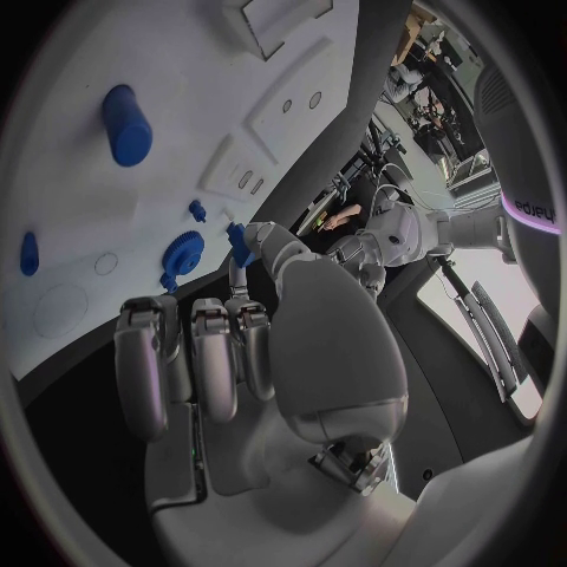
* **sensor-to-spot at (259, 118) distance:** 5 in.
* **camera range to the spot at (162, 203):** 4 in.
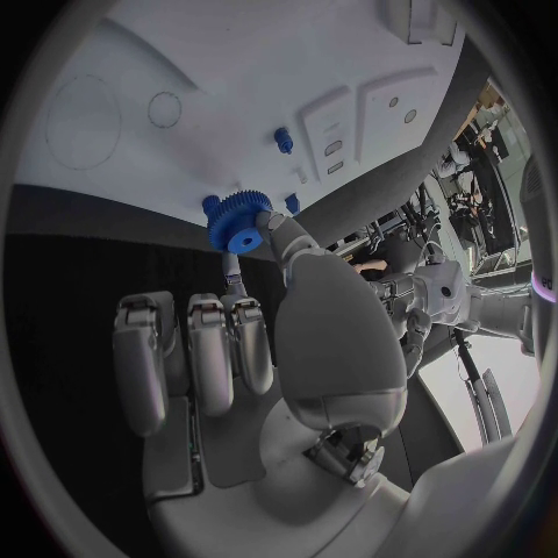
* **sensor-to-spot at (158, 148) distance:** 3 in.
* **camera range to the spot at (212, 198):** 6 in.
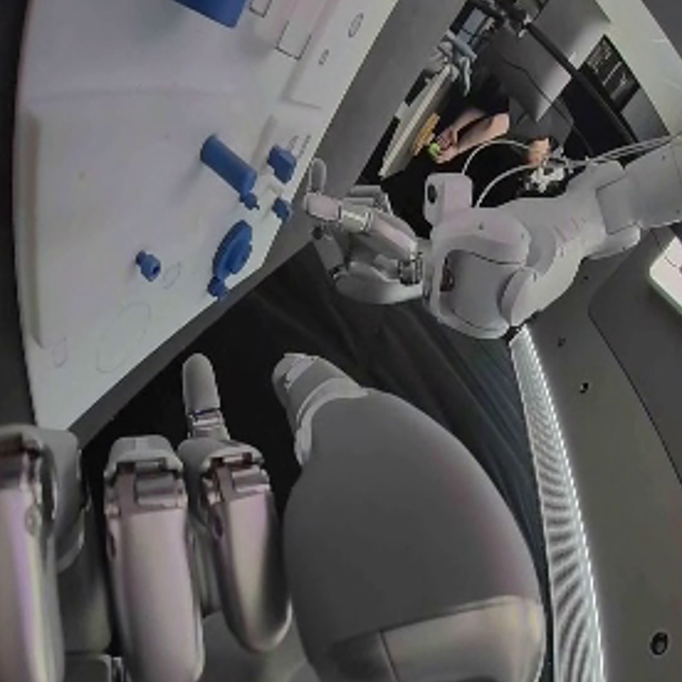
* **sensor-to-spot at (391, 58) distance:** 18 in.
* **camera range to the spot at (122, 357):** 10 in.
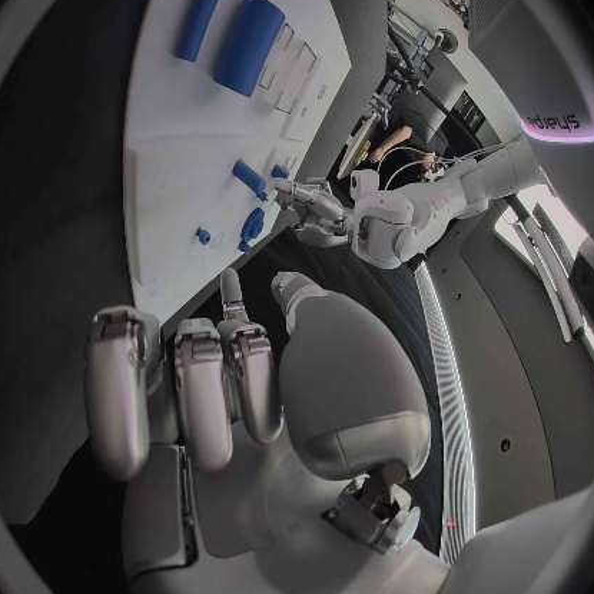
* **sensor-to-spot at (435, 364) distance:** 63 in.
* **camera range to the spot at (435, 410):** 48 in.
